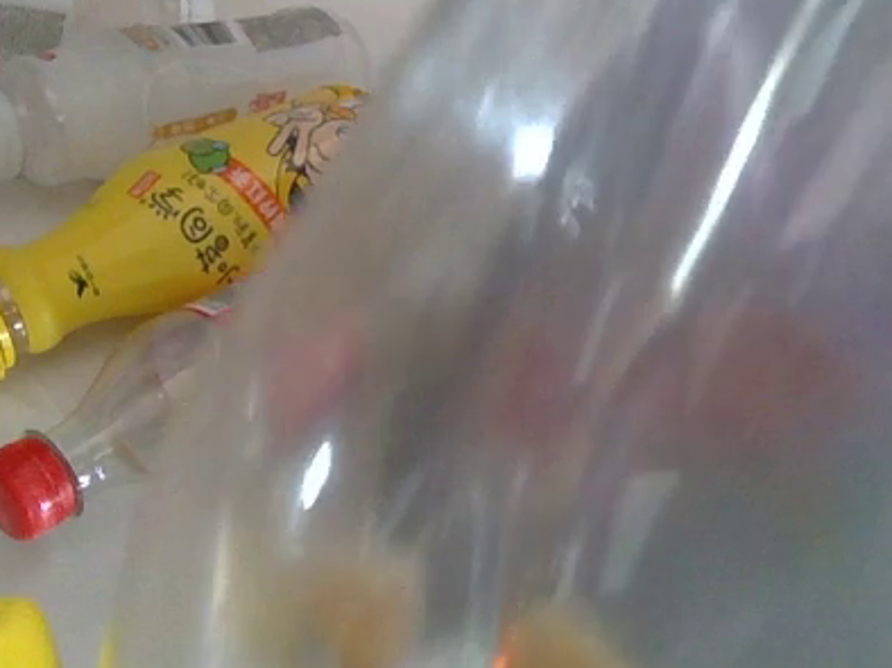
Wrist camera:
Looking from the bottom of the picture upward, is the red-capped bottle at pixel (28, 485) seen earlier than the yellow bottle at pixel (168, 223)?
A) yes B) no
A)

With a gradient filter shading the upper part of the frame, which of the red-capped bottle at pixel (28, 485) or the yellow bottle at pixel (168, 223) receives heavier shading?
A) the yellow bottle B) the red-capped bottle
A)

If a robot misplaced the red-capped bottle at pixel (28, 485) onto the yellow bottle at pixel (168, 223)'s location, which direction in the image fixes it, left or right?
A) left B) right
A)

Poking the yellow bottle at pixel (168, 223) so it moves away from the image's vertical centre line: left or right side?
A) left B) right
B)

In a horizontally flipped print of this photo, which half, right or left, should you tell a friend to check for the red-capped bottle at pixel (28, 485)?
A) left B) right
B)

